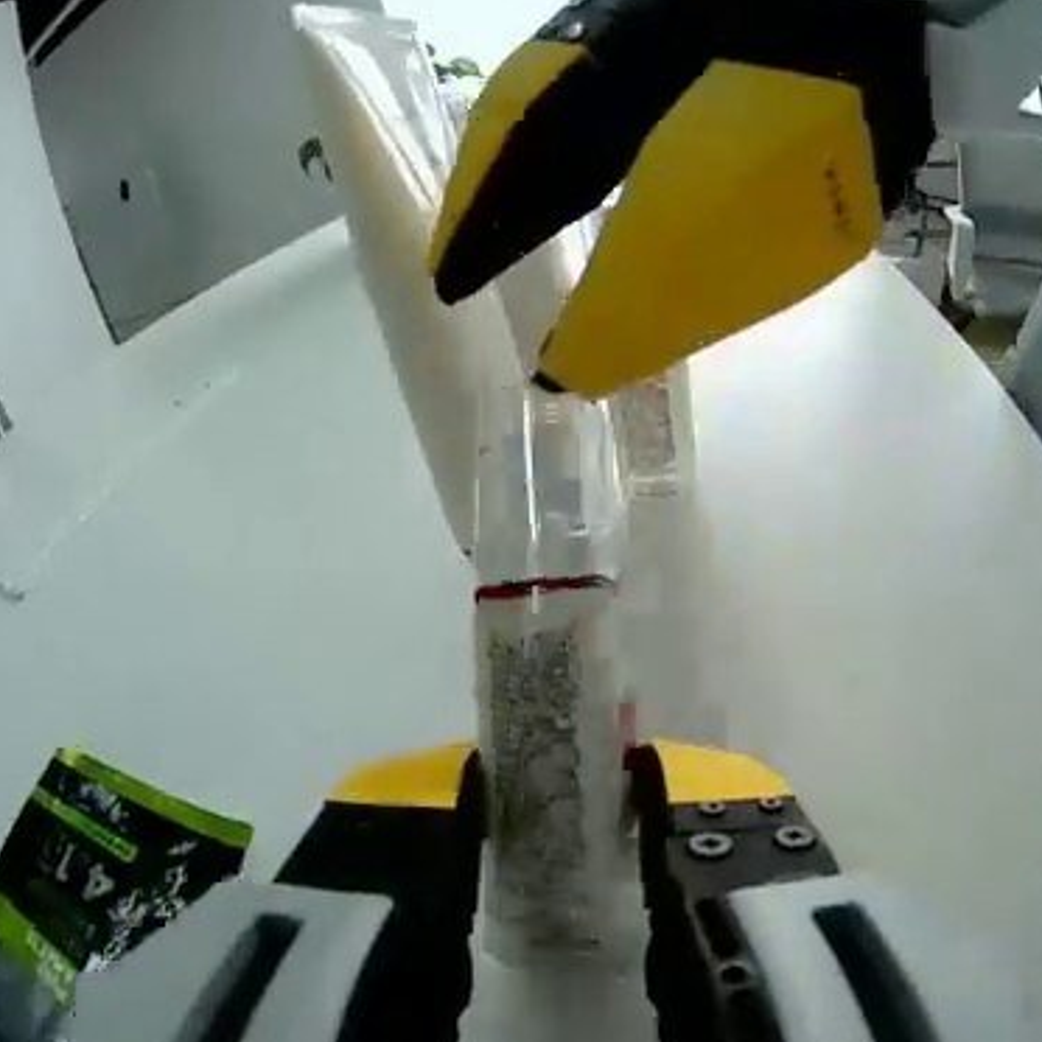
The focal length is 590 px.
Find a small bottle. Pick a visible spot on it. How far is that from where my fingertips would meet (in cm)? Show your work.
Where the fingertips would meet: pixel (522, 706), depth ≈ 12.4 cm
Small bottle: pixel (558, 724), depth ≈ 9.3 cm
Ahead = object depth - fingertip depth = 9.3 - 12.4 = -3.1 cm
Right of the fingertips ≈ 0.7 cm
Down from the fingertips ≈ -0.9 cm
Straight-line distance = √(ahead² + right² + down²) = √((-3.1)² + 0.7² + (-0.9)²) = 3.3 cm
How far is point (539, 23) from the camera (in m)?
1.870
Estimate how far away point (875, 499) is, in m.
0.203
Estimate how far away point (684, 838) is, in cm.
7.1
